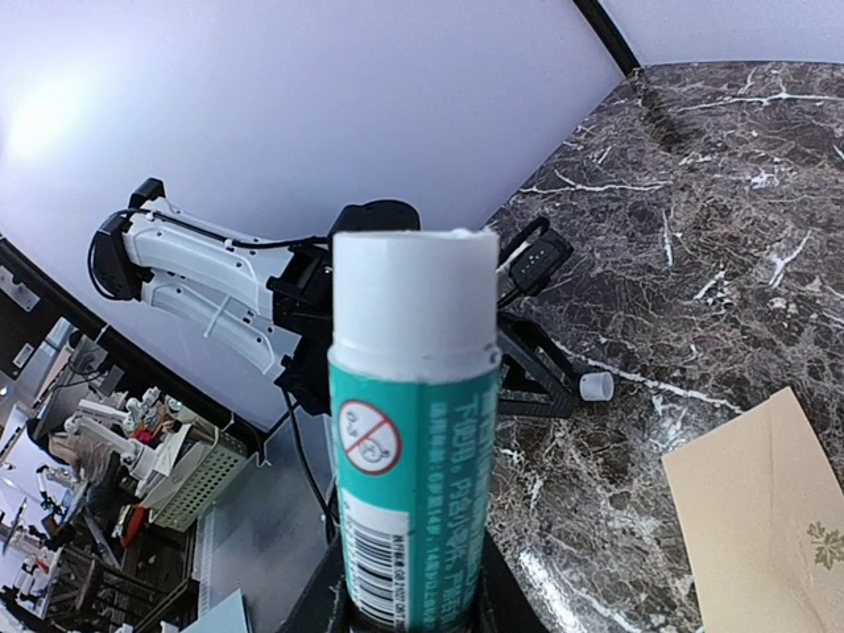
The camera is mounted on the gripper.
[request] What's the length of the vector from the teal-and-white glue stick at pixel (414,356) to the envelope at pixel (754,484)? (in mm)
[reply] 296 mm.
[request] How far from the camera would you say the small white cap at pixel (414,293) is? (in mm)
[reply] 50 mm.
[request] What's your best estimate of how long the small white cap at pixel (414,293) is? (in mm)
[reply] 20 mm.
